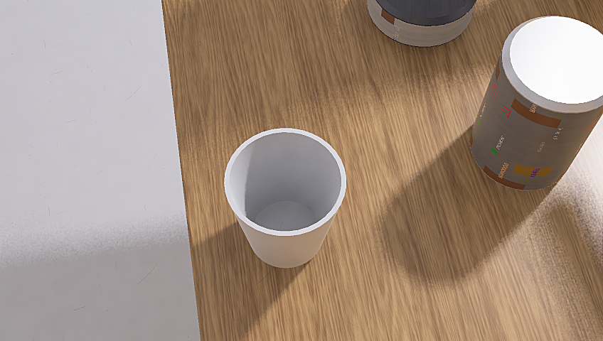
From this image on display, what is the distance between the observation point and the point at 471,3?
0.614 meters

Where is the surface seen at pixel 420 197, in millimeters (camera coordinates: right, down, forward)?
(85, 19, 570)

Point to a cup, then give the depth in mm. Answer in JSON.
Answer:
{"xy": [285, 193], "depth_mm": 556}

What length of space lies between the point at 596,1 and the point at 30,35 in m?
1.129

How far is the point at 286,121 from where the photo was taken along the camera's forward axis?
23.61 inches

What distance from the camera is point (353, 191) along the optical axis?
0.572 metres

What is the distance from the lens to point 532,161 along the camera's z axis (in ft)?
1.750

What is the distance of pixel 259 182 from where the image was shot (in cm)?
53.5

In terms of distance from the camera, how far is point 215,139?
0.591 m

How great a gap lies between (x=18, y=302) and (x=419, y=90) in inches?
34.19

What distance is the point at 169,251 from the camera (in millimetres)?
1292

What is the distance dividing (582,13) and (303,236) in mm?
332

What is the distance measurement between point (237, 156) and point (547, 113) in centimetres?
19.0

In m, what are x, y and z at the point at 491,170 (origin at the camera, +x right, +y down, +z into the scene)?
(0.134, 0.000, 0.566)

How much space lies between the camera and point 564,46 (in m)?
0.498

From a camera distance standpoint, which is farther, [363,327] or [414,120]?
[414,120]

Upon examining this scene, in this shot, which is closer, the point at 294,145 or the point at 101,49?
the point at 294,145

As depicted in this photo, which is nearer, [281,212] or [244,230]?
[244,230]
